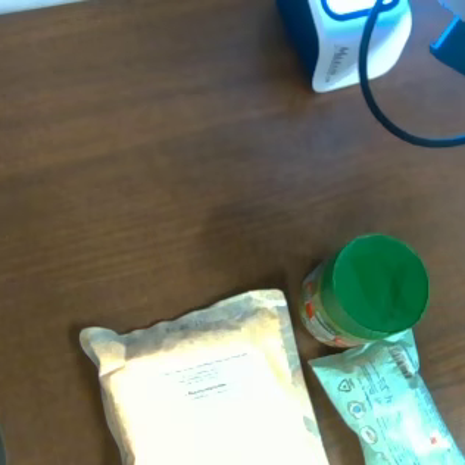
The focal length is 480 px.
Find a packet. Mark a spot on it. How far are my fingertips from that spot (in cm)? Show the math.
Where the fingertips would meet: pixel (237, 434), depth ≈ 9.5 cm
Packet: pixel (206, 399), depth ≈ 32.5 cm
Forward = object depth − fingertip depth = 32.5 − 9.5 = 23.0 cm
Right of the fingertips ≈ -2.3 cm
Down from the fingertips ≈ 5.7 cm
Distance = √(forward² + right² + down²) = √(23.0² + (-2.3)² + 5.7²) = 23.8 cm
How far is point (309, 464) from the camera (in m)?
0.334
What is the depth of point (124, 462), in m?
0.311
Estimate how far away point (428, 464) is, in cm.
32.3
